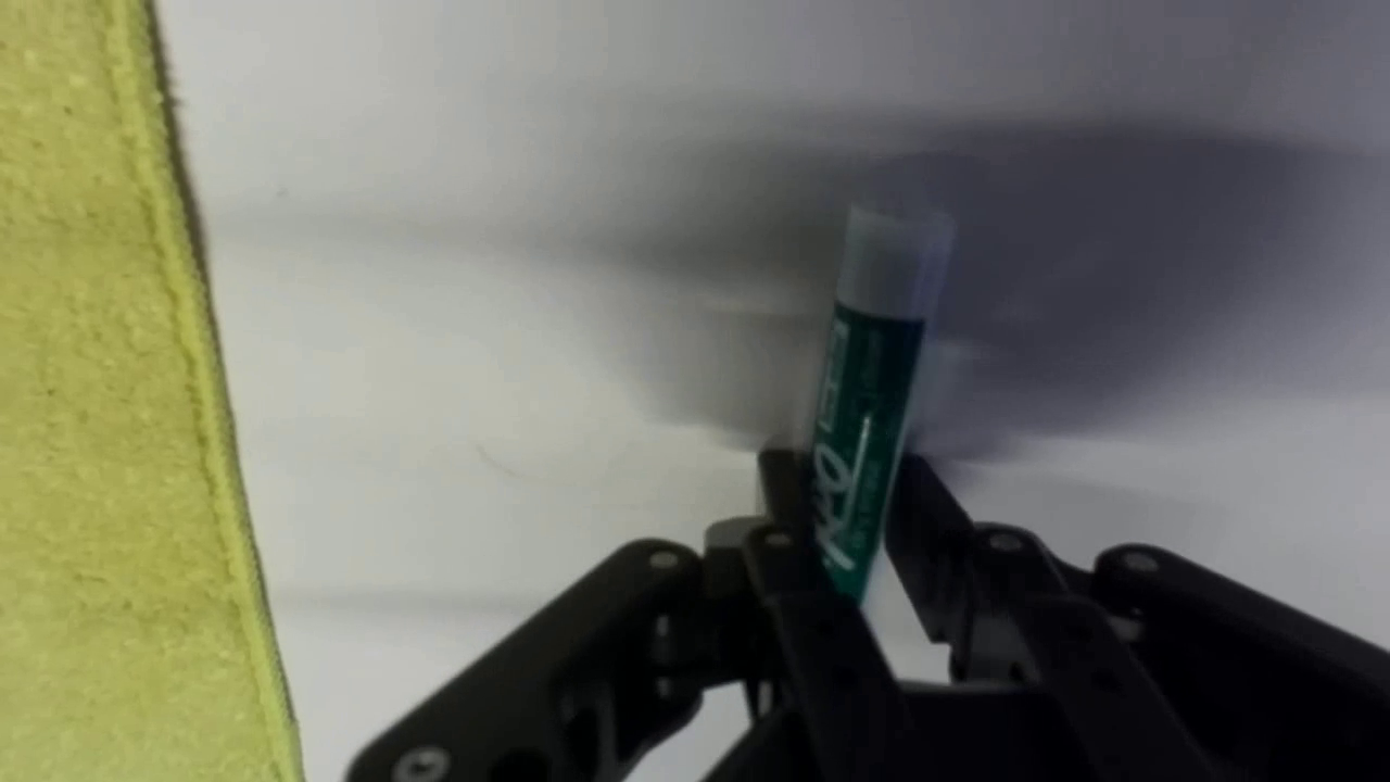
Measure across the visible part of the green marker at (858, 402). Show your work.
Actual size ≈ 1.7 cm
Edges: (818, 395), (907, 411)
Size in the image = √((907 − 818)² + (411 − 395)²) = 90 px
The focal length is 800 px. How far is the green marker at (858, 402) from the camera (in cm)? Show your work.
Distance = focal length × actual size / size in the image = 800 × 1.7 / 90 = 15.1 cm
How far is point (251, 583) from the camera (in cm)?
19.0
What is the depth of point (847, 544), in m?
0.16
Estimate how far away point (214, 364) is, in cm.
16.5
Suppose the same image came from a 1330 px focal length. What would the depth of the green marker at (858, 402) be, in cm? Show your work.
Distance = focal length × actual size / size in the image = 1330 × 1.7 / 90 = 25.1 cm
